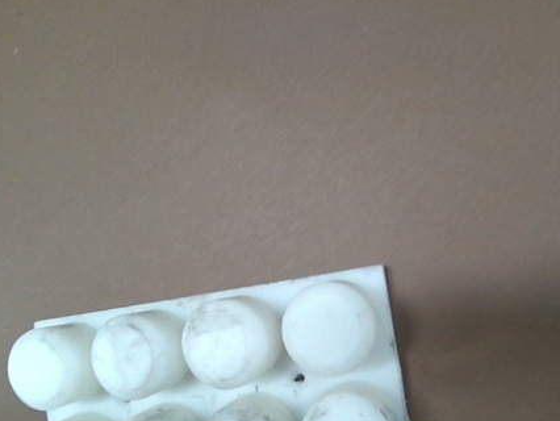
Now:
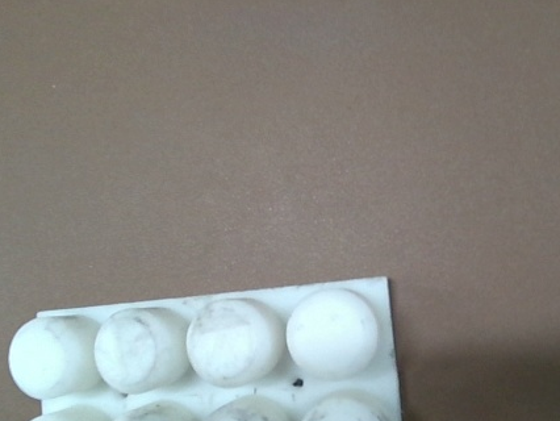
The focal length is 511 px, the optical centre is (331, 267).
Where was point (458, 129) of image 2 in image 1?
[316, 210]
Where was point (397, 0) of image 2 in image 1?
[246, 82]
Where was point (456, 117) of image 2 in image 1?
[314, 198]
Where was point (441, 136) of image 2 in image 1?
[300, 218]
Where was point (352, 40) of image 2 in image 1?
[208, 127]
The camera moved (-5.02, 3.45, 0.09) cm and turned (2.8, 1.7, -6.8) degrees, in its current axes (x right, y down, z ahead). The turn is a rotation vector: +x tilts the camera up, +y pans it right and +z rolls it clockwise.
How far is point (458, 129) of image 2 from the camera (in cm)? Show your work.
In image 1: (316, 210)
Lens distortion: small
Corrected for the turn = (316, 210) rotated by (-2.8, -1.7, 6.8) degrees = (306, 233)
Shift in x = 306 - 458 = -152 px
Pixels from centre = 306 - 331 = -25 px
Depth = (focal length · move right - pixels from centre · move ahead) / shift = (511 · (-5.02) - (-25) · 0.09) / (-152) = (-2565.22 - (-2.25)) / (-152) = -2562.97 / (-152) = 16.9 cm
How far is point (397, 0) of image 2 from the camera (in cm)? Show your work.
In image 1: (246, 82)
Lens distortion: small
Corrected for the turn = (246, 82) rotated by (-2.8, -1.7, 6.8) degrees = (253, 99)
Shift in x = 253 - 397 = -144 px
Pixels from centre = 253 - 331 = -78 px
Depth = (focal length · move right - pixels from centre · move ahead) / shift = (511 · (-5.02) - (-78) · 0.09) / (-144) = (-2565.22 - (-7.02)) / (-144) = -2558.2 / (-144) = 17.8 cm
